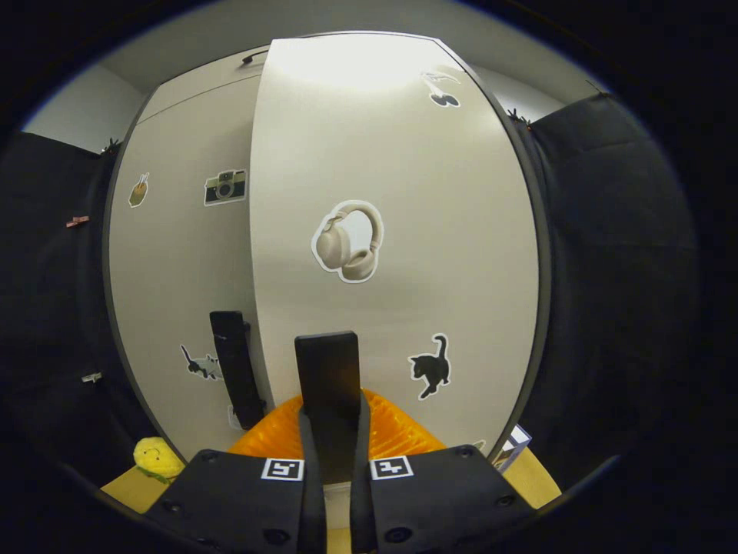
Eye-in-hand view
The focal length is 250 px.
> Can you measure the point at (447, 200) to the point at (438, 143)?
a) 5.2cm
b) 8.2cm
a) 5.2cm
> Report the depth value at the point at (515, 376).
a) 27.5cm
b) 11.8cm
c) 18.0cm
c) 18.0cm
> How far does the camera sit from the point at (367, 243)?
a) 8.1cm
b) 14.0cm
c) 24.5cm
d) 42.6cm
b) 14.0cm
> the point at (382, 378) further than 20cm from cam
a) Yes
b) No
b) No
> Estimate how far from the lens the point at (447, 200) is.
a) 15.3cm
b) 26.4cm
a) 15.3cm
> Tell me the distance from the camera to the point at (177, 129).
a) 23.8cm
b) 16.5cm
b) 16.5cm
